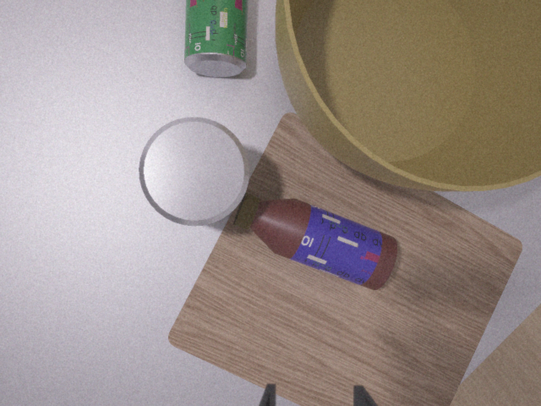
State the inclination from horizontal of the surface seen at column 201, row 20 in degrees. 28 degrees
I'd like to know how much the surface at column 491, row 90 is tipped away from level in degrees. 66 degrees
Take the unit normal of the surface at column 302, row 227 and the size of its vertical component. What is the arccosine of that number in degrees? 7 degrees
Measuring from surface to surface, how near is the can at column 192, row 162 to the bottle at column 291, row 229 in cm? 0.6 centimetres
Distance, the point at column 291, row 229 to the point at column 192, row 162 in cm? 10.9 centimetres
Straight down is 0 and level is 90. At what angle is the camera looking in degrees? 8 degrees
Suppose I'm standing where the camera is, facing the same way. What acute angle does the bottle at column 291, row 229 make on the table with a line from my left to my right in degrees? 21 degrees
